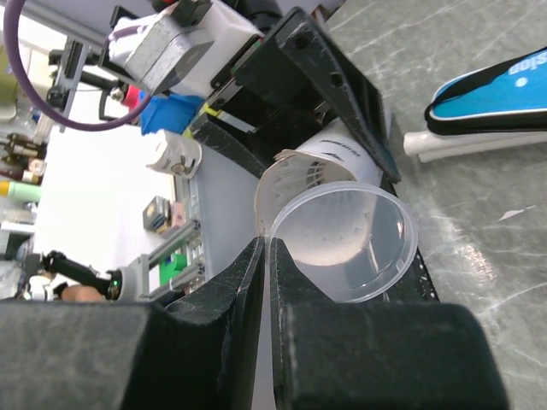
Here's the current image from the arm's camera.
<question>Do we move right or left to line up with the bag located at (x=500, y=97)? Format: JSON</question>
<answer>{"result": "right"}</answer>
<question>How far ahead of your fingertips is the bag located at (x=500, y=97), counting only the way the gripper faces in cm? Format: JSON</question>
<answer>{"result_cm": 24}</answer>
